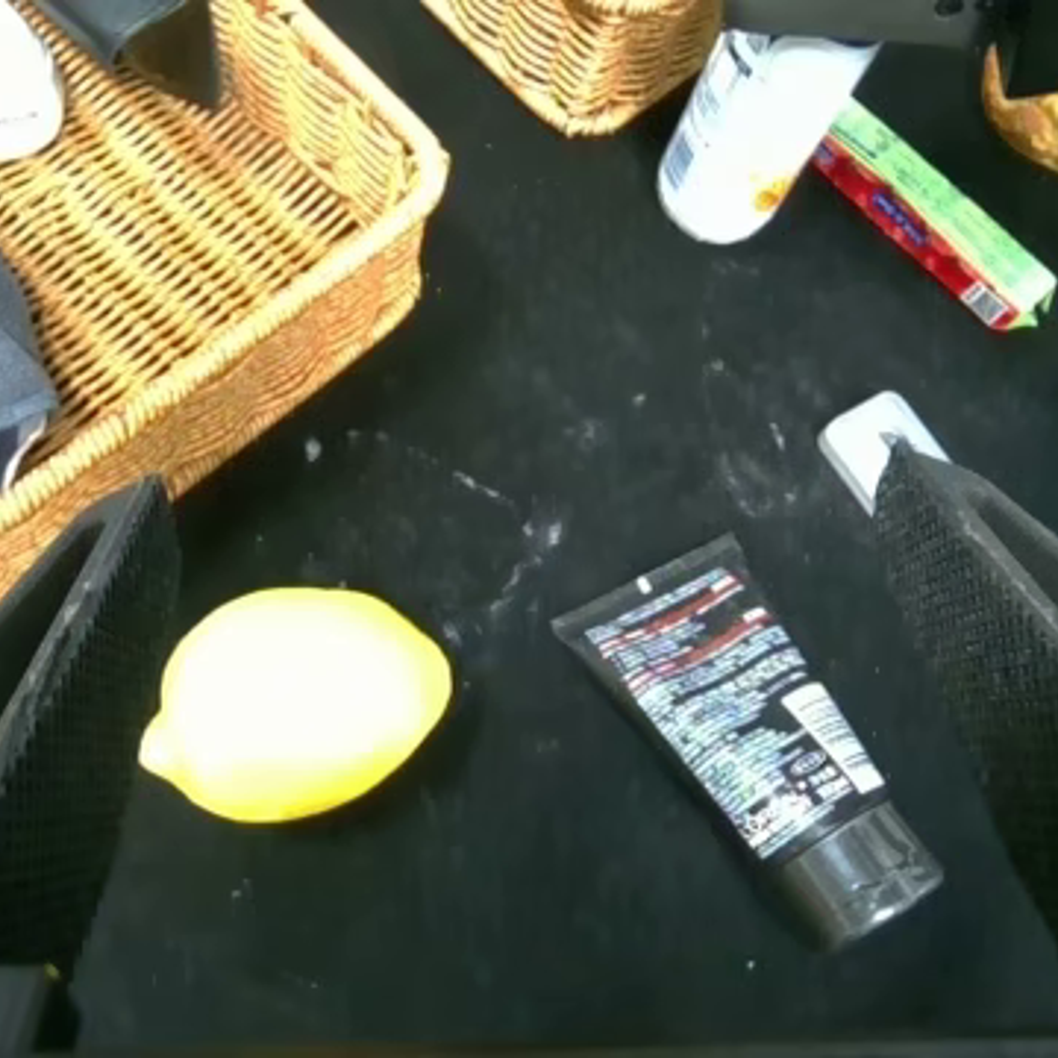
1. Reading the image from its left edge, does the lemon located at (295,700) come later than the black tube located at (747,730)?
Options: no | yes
no
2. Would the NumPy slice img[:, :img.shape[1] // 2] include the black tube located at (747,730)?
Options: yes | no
no
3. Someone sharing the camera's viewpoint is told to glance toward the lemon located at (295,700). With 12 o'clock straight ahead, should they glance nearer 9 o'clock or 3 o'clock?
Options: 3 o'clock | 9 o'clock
9 o'clock
